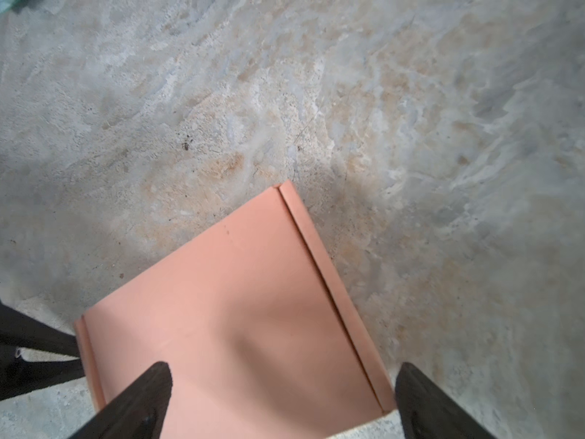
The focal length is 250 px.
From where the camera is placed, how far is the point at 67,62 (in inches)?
9.30

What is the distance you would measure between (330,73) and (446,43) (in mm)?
64

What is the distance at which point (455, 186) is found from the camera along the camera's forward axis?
0.138 m

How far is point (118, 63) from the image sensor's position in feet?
0.713

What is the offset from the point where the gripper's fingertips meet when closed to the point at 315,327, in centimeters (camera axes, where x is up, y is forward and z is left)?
(1.2, 1.6, -1.7)

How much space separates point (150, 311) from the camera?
130 millimetres

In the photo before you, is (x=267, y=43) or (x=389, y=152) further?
(x=267, y=43)

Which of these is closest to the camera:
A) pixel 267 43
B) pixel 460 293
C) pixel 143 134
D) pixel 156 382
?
pixel 156 382

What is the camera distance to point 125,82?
21.2 cm

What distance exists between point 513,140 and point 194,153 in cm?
19.2

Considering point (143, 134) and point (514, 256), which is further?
point (143, 134)

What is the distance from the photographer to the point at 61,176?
220 mm

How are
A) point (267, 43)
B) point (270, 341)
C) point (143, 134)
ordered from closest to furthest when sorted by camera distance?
1. point (270, 341)
2. point (267, 43)
3. point (143, 134)

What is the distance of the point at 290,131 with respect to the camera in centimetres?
16.7

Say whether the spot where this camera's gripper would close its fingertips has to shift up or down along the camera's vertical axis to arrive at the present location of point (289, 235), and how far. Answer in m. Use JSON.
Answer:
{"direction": "up", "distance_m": 0.049}

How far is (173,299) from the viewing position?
127 millimetres

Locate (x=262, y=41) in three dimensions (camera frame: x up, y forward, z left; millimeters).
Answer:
(117, 181, 22)

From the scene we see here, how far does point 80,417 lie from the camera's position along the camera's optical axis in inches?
7.12

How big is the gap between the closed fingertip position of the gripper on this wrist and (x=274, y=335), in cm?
2.1

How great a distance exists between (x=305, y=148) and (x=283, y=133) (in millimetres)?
19

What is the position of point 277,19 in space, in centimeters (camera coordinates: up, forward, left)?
(12.9, 18.0, 1.1)

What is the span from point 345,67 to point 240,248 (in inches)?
4.92

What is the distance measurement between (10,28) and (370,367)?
0.459 m

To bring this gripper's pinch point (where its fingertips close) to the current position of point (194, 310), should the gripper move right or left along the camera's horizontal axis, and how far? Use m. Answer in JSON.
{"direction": "left", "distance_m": 0.045}

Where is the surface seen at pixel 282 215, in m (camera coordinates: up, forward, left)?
(0.001, 0.117, 0.005)

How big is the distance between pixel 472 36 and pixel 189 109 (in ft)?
0.599

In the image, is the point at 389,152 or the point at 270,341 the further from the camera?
the point at 389,152
